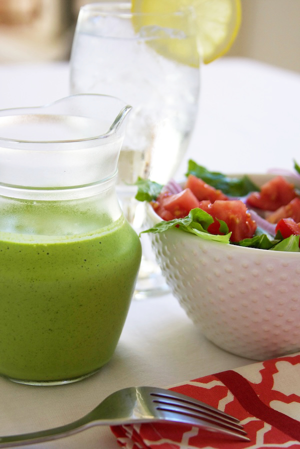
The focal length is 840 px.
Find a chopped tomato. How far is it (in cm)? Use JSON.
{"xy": [232, 219], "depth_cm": 40.3}
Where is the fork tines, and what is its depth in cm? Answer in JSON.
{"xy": [198, 413], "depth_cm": 34.2}
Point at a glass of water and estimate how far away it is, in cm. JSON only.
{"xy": [150, 91], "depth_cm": 48.4}
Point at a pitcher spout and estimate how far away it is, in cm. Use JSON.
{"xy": [120, 119], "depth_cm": 37.5}
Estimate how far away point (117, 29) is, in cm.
48.4
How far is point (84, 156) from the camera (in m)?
0.362
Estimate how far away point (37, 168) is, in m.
0.357
